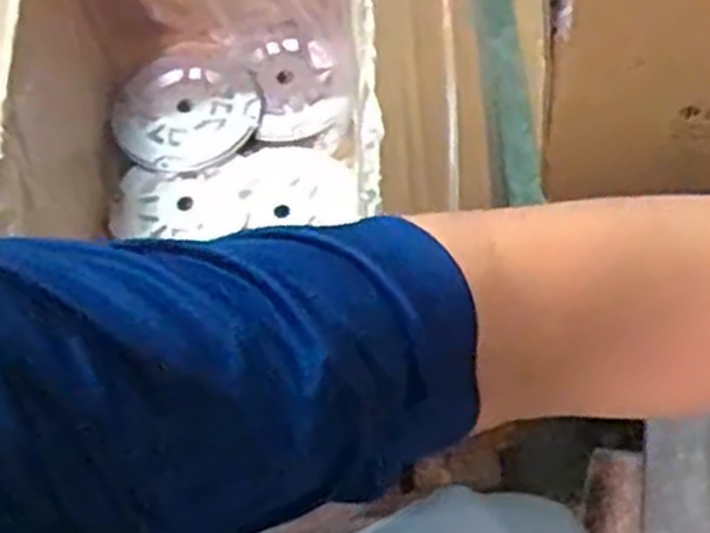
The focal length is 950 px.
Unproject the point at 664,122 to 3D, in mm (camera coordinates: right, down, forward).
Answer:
(233, -109, 691)

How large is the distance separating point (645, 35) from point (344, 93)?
37.2 cm

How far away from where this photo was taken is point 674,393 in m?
0.34

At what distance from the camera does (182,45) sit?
3.190ft

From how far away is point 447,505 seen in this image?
2.146 ft

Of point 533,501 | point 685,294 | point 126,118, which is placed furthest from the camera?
point 126,118

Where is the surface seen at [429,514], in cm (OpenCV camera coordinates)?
(5.2, 16.7, 64.8)

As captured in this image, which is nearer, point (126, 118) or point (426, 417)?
point (426, 417)

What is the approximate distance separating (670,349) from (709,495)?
40.2 cm

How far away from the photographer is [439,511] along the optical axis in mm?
649

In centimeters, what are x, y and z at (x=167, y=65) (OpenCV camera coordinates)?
(-18.0, -19.7, 96.3)

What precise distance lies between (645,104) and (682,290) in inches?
15.84

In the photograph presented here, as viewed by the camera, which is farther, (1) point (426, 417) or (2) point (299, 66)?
(2) point (299, 66)

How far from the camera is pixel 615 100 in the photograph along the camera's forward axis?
68.6 centimetres

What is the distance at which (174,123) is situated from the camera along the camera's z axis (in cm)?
93.2

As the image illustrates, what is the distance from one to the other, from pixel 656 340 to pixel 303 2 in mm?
694

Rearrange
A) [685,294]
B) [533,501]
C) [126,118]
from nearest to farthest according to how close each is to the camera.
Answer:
[685,294]
[533,501]
[126,118]

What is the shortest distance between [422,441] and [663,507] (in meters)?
0.40

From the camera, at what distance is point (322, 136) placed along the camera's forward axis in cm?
91.9

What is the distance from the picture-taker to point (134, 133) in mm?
923

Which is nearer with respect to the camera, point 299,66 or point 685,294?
point 685,294

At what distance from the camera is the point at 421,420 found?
1.093 feet

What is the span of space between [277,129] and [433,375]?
0.64 metres
